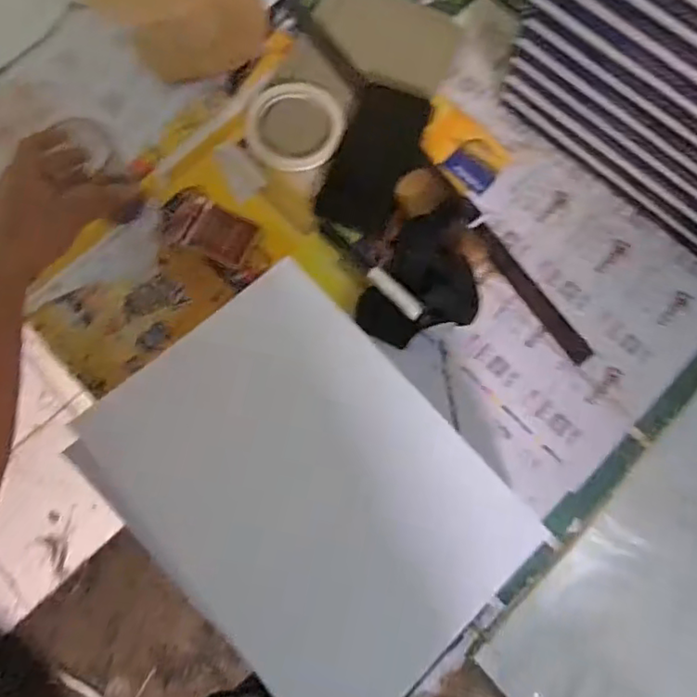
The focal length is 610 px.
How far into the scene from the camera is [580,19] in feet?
1.53

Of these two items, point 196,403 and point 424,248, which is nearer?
point 196,403

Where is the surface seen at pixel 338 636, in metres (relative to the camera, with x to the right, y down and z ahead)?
(-0.005, 0.205, 0.459)

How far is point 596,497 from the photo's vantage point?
534 millimetres

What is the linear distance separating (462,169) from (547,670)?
472mm

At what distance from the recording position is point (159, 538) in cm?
47.8

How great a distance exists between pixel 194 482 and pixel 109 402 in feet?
0.29

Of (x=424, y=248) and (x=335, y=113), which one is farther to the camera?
(x=335, y=113)

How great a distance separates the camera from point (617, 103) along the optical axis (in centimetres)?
50.7

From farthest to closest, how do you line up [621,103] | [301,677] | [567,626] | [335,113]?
[335,113], [567,626], [621,103], [301,677]

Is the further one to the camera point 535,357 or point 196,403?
point 535,357

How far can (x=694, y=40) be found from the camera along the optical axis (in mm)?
402

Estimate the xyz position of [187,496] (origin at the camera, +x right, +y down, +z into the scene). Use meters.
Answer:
(-0.121, 0.110, 0.485)

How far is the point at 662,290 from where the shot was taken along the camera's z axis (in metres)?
0.56

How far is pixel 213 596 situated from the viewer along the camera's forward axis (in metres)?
0.47

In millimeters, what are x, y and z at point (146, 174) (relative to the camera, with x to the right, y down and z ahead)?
(-199, -175, 616)

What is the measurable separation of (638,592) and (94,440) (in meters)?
0.49

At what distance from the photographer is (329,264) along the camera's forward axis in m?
0.59

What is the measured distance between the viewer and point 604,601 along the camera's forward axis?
561 mm

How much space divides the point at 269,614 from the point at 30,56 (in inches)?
24.25

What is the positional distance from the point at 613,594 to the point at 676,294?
28.4 cm

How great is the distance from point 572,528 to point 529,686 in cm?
14.3

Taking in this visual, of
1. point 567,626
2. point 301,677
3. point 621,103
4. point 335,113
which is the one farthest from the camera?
point 335,113
